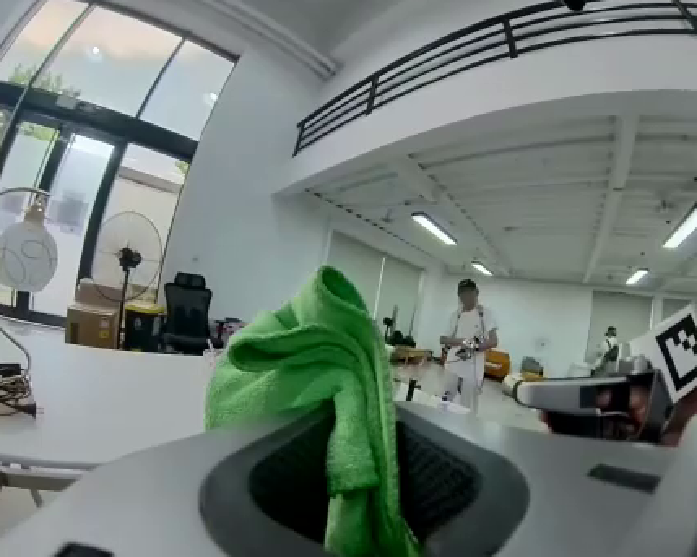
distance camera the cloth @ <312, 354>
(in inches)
3.7 in
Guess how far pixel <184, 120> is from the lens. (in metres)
2.674 m
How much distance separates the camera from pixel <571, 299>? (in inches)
171.5 in
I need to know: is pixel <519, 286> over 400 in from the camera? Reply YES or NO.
NO
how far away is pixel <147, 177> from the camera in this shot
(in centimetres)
250.5 cm
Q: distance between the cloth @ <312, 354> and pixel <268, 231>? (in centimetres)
364.0 cm
